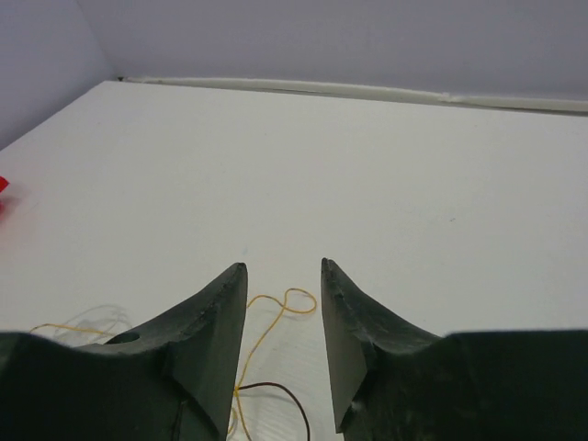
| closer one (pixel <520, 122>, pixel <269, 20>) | Pixel <520, 122> |
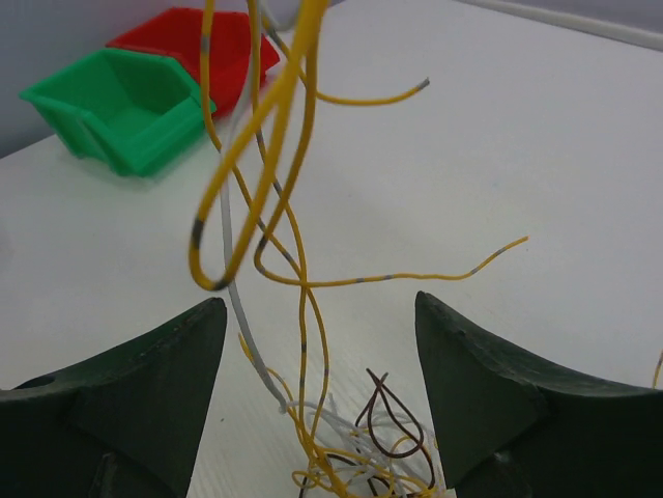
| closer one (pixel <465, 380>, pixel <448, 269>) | Pixel <465, 380> |
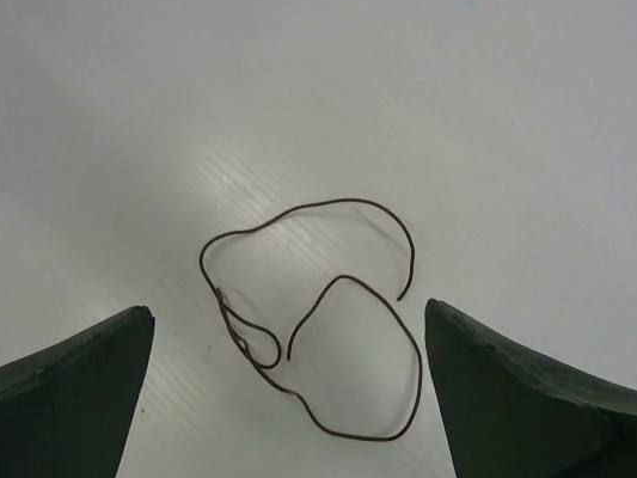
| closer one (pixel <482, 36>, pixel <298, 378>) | Pixel <298, 378> |
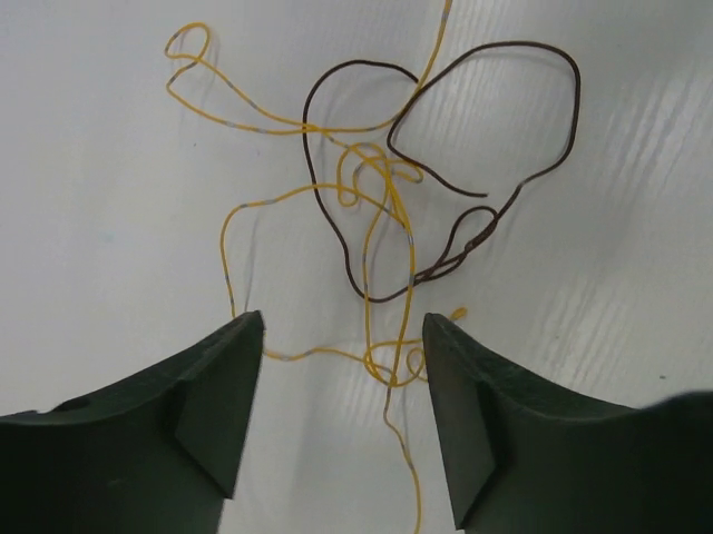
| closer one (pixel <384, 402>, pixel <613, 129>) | Pixel <613, 129> |
